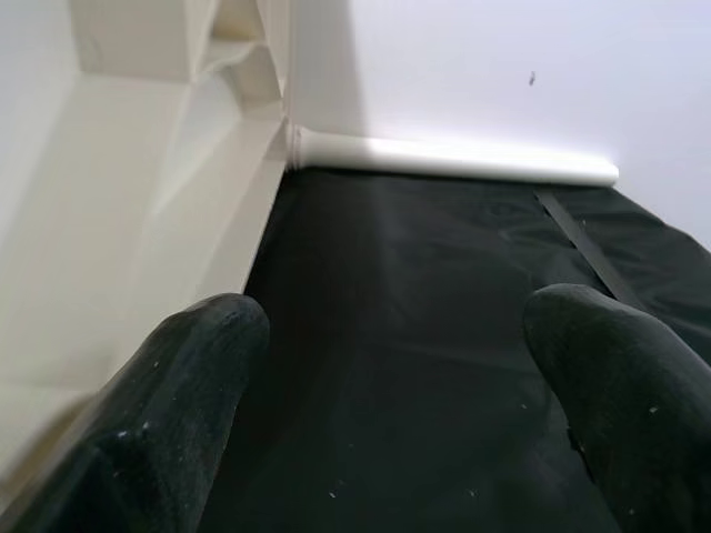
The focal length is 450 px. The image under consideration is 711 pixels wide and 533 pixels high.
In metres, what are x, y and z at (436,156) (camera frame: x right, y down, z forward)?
(0.098, -0.127, 0.540)

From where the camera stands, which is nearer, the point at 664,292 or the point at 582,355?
the point at 582,355

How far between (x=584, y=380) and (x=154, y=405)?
69 mm

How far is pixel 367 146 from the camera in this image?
1.747 ft

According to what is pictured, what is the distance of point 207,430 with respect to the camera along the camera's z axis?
2.88 inches

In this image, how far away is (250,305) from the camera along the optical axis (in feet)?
0.313

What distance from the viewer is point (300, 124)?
0.544m

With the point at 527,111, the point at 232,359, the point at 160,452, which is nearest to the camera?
the point at 160,452

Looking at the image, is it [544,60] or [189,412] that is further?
[544,60]

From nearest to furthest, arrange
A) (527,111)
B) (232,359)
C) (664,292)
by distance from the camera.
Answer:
(232,359) < (664,292) < (527,111)

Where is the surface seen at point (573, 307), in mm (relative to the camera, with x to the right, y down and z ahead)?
(41, 9, 85)

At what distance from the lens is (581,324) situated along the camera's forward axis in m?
0.080

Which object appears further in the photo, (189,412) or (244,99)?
(244,99)

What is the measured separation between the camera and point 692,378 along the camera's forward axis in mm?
61

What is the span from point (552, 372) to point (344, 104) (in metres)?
0.498

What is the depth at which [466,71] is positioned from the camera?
52.2 cm

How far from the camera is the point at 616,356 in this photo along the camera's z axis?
7.0cm

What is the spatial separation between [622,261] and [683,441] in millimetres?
436

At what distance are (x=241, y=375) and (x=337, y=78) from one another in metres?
0.493

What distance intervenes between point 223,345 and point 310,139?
472 mm

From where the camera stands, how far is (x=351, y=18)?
490 mm

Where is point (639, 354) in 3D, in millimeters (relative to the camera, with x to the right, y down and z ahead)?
(42, 14, 67)

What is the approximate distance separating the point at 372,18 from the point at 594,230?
33.6 centimetres
